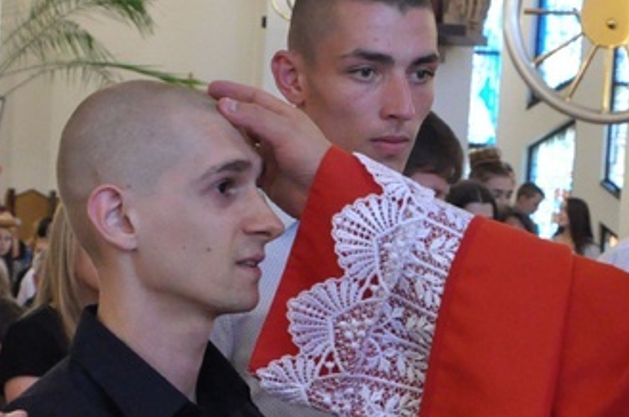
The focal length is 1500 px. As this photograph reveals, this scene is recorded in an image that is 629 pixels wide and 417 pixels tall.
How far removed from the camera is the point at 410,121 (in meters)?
2.43

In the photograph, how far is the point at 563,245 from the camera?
1913 millimetres

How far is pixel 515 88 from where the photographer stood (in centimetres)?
1862

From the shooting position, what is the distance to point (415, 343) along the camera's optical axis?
6.22 ft

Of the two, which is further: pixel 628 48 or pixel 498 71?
pixel 498 71

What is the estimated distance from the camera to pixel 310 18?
251cm

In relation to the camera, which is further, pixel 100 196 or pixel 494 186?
pixel 494 186

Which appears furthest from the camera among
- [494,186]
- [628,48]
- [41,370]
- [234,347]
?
[494,186]

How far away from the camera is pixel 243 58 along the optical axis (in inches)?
778

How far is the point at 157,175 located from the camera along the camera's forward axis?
189cm

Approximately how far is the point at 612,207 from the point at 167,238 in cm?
1516

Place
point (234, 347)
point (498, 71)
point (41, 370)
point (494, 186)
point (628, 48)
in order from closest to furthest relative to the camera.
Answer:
point (628, 48), point (234, 347), point (41, 370), point (494, 186), point (498, 71)

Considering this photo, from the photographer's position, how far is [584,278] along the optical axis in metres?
1.90

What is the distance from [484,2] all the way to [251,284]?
8.04 meters

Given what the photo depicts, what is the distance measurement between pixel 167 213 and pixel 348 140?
62cm

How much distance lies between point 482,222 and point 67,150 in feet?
1.80

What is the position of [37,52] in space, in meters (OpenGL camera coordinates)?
(-3.17, 1.78, -17.60)

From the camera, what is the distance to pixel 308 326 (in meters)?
1.86

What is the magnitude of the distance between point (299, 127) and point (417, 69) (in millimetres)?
610

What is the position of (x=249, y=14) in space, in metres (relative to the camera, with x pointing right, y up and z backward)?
(-0.84, 2.52, -19.82)

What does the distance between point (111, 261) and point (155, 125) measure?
0.59 ft

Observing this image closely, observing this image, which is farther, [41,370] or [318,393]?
[41,370]

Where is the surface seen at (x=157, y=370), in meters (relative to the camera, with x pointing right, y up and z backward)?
(-0.19, -0.20, -1.86)
